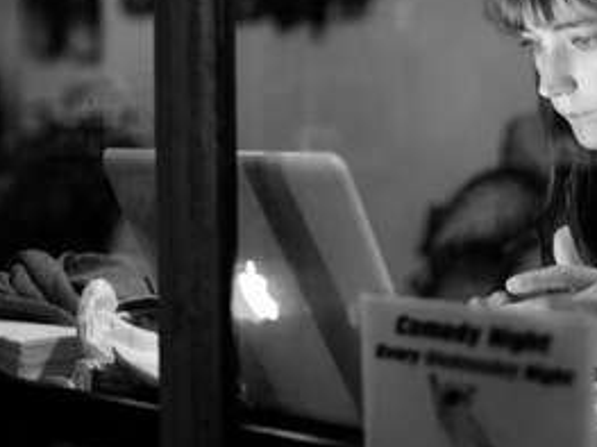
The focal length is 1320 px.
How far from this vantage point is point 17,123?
2.92 metres

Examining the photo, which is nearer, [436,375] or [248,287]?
[436,375]

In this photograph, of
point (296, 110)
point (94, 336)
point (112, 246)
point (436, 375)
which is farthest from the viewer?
point (296, 110)

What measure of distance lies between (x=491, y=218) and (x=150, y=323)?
1643mm

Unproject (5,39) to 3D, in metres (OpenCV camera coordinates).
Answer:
(-0.72, -0.46, 3.32)

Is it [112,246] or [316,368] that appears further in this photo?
[112,246]

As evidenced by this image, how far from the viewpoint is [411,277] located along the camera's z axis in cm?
324

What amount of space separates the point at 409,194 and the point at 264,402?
2.08 metres

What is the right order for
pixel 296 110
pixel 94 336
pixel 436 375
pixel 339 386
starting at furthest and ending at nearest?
pixel 296 110 → pixel 94 336 → pixel 339 386 → pixel 436 375

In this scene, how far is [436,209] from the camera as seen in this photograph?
3.20 m

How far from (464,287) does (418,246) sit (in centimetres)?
26

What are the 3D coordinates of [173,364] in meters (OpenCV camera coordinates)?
(-0.11, 0.13, 1.20)

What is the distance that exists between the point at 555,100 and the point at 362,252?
2.20 ft

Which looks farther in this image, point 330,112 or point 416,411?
point 330,112

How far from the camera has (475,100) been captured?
3158 mm

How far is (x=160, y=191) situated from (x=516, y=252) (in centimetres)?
179

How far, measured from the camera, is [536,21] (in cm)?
168

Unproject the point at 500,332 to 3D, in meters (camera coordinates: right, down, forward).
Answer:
(0.14, 0.08, 0.92)

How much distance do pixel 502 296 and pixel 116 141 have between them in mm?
1231

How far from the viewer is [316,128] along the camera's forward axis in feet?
11.7

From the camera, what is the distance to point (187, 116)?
1.18 m

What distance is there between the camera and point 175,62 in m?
1.19

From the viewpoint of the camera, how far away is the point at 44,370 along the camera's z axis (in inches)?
63.0
